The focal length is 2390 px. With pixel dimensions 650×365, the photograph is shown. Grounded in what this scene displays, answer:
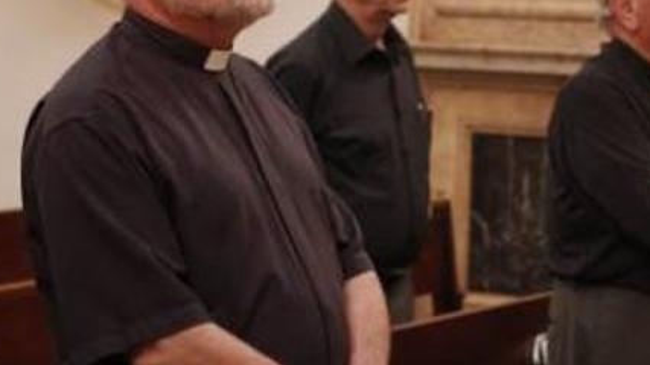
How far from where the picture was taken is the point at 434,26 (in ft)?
26.3

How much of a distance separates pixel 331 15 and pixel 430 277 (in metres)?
1.02

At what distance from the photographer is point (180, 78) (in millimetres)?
3717

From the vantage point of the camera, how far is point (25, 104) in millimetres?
9130

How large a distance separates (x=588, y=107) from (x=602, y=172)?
15 cm

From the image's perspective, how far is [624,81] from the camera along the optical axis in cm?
505

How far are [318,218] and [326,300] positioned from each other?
0.18 meters

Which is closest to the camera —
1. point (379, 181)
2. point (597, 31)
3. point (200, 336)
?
point (200, 336)

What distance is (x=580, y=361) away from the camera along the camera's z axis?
5134mm

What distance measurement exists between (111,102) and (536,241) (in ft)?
14.1

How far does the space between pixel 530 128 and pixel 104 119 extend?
4281 mm

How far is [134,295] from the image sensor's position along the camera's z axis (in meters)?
3.50

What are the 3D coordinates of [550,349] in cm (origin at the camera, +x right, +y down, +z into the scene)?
(50, 37, 532)

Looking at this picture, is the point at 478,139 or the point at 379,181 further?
the point at 478,139

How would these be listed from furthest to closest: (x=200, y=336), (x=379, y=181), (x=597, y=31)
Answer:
(x=597, y=31) > (x=379, y=181) > (x=200, y=336)

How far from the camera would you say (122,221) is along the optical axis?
3.53 meters

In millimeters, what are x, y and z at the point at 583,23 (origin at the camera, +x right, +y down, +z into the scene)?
(842, -518, 7772)

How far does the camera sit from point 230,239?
141 inches

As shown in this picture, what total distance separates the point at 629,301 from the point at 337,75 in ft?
4.79

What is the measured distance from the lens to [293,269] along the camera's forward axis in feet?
12.0

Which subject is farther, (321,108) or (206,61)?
(321,108)

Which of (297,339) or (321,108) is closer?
(297,339)

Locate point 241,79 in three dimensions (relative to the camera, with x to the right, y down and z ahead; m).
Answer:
(-0.14, -0.17, 3.86)
